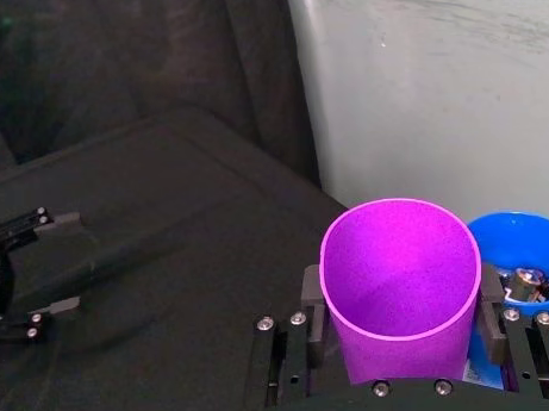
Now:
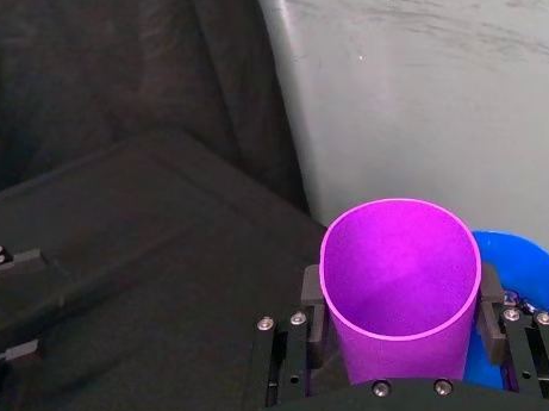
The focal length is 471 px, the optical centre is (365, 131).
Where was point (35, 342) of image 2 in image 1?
[77, 298]
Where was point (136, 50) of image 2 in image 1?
[163, 29]
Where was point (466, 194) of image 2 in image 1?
[482, 184]
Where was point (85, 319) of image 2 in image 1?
[114, 285]
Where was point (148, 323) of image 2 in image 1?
[175, 291]
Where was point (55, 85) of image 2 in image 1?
[84, 60]
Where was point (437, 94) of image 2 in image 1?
[459, 84]
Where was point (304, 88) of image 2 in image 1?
[323, 74]
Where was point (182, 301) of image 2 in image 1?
[208, 272]
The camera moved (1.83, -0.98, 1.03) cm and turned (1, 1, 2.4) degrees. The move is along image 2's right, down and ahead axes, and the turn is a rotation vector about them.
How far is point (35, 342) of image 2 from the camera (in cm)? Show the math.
In image 1: (77, 298)
Lens distortion: small
With the camera's turn undone = (77, 298) rotated by (-1, -1, -2.4) degrees = (71, 322)
Disparity in x = 71 - 35 = 36 px
Pixels from centre = 71 - 365 = -294 px
Depth = (focal length * move right - pixels from centre * move ahead) / disparity = (471 * 1.83 - (-294) * 1.03) / 36 = (861.93 - (-302.82)) / 36 = 1164.75 / 36 = 32.4 cm
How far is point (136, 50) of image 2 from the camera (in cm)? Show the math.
In image 1: (163, 29)
Lens distortion: small
With the camera's turn undone = (163, 29) rotated by (-1, -1, -2.4) degrees = (150, 46)
Disparity in x = 150 - 136 = 14 px
Pixels from centre = 150 - 365 = -215 px
Depth = (focal length * move right - pixels from centre * move ahead) / disparity = (471 * 1.83 - (-215) * 1.03) / 14 = (861.93 - (-221.45)) / 14 = 1083.38 / 14 = 77.4 cm
